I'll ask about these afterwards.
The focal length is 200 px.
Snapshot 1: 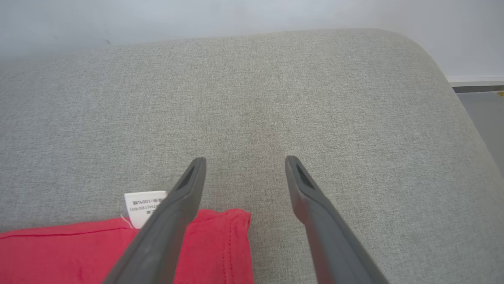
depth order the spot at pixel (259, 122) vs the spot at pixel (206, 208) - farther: The spot at pixel (259, 122)
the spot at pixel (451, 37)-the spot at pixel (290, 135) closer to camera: The spot at pixel (290, 135)
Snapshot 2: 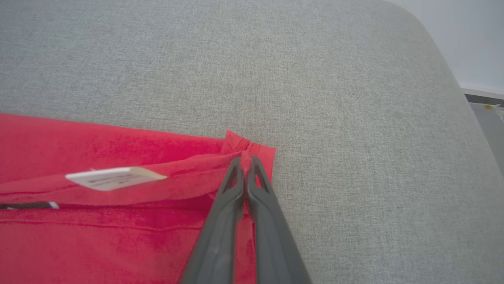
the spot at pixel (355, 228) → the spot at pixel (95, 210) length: 18 cm
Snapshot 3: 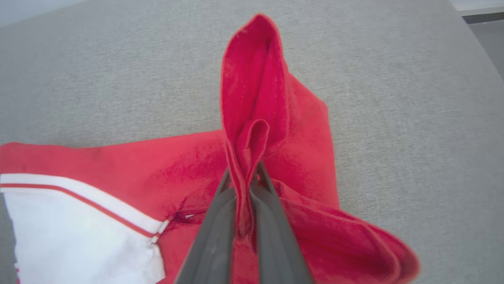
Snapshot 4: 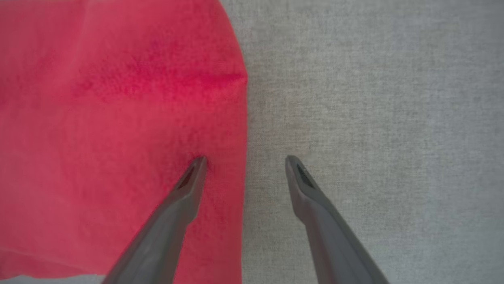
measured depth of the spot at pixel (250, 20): 12 cm
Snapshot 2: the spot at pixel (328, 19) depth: 26 cm
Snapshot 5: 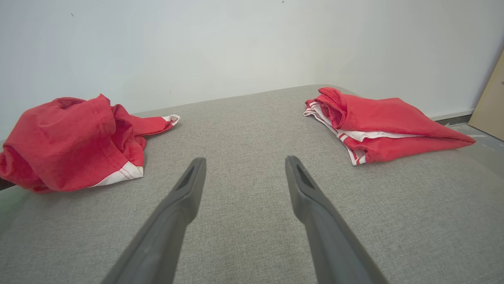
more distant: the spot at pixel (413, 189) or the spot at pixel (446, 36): The spot at pixel (446, 36)
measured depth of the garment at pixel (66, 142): 21 cm
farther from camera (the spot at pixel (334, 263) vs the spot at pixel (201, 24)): The spot at pixel (201, 24)
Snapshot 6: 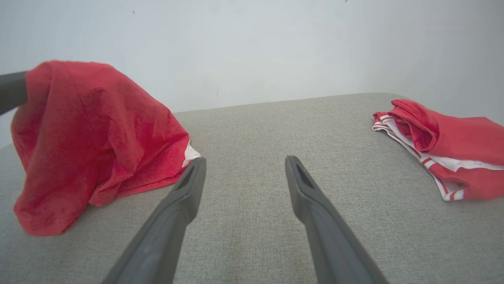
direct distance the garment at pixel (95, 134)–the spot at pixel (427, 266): 32 cm
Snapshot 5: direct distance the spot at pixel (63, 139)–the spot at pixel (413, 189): 39 cm
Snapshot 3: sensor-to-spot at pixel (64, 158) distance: 19 cm
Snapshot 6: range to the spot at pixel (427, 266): 15 cm
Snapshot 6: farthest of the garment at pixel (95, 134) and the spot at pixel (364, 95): The spot at pixel (364, 95)
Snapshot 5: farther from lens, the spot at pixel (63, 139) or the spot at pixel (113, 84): The spot at pixel (113, 84)
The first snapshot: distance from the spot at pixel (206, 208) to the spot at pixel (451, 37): 60 cm
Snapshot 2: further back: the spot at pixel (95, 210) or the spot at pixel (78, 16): The spot at pixel (78, 16)
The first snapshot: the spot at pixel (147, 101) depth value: 20 cm
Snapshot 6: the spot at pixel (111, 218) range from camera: 22 cm
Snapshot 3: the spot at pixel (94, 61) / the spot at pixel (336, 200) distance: 31 cm
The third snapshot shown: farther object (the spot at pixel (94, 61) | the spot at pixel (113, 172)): The spot at pixel (94, 61)
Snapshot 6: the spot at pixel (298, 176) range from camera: 9 cm
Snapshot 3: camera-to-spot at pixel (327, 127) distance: 19 cm
